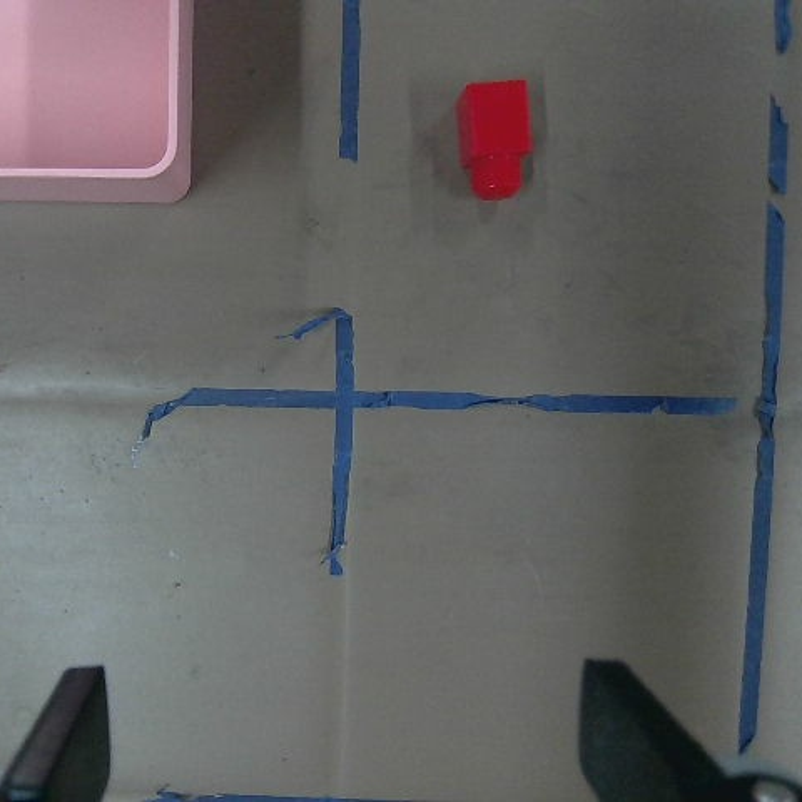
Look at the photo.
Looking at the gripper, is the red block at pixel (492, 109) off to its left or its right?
Right.
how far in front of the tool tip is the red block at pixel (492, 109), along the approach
10.2 inches.
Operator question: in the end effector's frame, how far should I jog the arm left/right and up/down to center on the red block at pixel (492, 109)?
Right: 3.8 inches; up: 7.4 inches.
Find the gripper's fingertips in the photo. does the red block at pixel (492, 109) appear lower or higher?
Higher.
